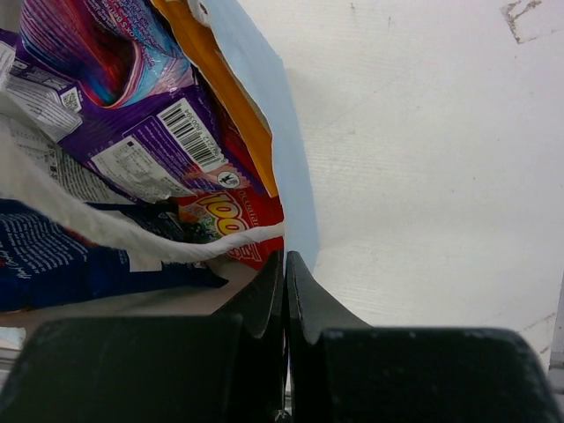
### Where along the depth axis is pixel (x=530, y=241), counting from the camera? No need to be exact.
0.37 m

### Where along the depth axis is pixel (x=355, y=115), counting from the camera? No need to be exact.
0.38 m

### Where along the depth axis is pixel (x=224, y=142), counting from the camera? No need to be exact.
0.16 m

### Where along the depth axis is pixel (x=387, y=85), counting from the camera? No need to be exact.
0.37 m

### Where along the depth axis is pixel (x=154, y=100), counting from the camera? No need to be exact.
0.15 m

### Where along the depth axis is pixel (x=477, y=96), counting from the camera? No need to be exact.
0.37 m

